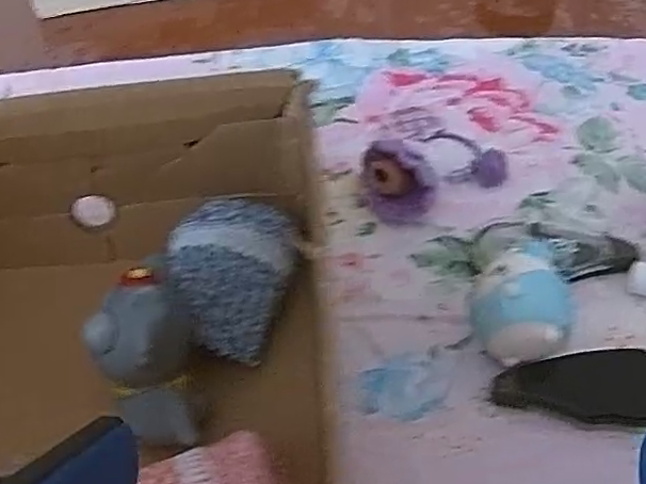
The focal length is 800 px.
(1) A person stands opposite the camera, facing it. Is 'reach right from the plush animal' the right advice for getting the round toy?
Solution: no
(2) Along the image's horizontal, which way should someone push the round toy to move it toward the plush animal, left or right?
Solution: left
